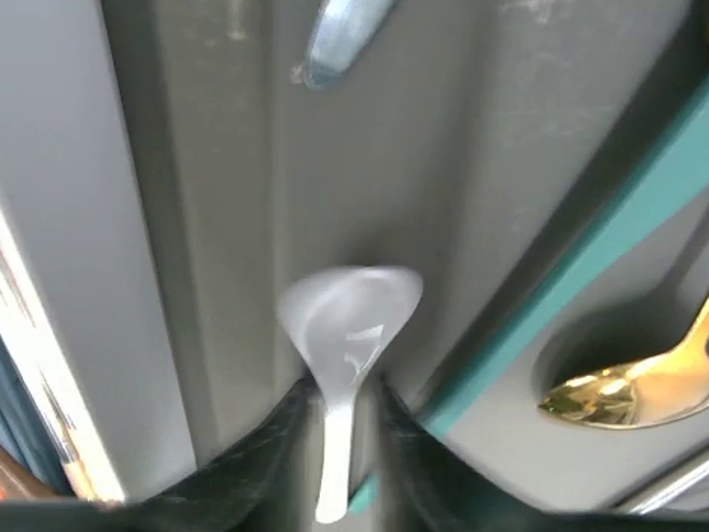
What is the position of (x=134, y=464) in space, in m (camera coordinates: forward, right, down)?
(0.117, -0.044, 0.040)

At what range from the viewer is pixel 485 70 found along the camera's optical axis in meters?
0.091

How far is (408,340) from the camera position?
0.133 m

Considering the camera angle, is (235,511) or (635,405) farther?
(635,405)

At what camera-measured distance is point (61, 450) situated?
16.2 centimetres

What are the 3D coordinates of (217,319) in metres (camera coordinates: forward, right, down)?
(0.132, -0.031, 0.012)

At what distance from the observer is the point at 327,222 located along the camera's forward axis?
0.367 ft

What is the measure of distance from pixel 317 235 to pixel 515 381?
2.49 inches

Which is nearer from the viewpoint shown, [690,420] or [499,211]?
[499,211]

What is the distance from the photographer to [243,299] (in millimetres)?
127

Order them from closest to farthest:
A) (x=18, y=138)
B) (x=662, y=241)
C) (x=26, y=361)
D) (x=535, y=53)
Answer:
(x=18, y=138) < (x=535, y=53) < (x=662, y=241) < (x=26, y=361)

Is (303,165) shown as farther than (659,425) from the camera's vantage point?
No

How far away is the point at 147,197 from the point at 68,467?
10.2 centimetres

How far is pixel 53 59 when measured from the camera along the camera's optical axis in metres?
0.074

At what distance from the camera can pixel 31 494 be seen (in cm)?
16.3

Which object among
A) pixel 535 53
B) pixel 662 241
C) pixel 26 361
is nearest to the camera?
pixel 535 53

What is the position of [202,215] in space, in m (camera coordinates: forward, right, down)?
(0.112, -0.029, -0.009)

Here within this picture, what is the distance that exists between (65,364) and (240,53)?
0.171 ft

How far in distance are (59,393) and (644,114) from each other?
139 mm

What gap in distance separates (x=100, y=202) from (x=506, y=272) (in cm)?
7.5

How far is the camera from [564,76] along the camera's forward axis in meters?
0.091

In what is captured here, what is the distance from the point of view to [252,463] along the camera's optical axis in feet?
0.290

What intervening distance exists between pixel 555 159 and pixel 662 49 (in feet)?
0.072
